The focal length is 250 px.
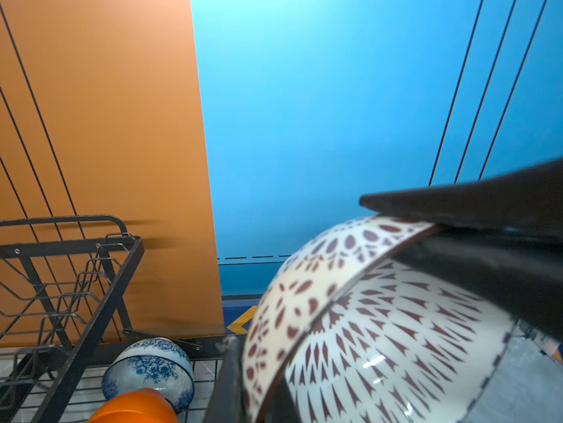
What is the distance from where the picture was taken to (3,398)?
27.6 cm

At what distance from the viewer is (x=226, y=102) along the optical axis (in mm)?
310

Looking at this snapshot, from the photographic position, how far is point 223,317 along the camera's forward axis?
465 mm

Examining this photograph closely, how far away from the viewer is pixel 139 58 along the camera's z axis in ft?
0.90

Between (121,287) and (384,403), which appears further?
(121,287)

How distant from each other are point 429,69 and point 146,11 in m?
0.34

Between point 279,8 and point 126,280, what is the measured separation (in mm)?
313

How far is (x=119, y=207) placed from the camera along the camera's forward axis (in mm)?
347

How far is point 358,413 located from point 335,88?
307 mm

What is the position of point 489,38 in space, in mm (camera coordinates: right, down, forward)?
(241, -189, 328)

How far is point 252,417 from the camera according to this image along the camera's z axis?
0.06 m

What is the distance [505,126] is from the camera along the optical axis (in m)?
0.38

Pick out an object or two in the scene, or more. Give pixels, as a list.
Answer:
- blue-white floral bowl (150, 364)

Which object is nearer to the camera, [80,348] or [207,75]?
[80,348]

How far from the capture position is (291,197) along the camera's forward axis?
1.244 feet

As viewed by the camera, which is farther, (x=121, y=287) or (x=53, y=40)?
(x=53, y=40)

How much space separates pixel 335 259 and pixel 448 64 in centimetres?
36.9

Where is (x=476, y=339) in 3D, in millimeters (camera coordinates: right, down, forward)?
(85, 53, 123)
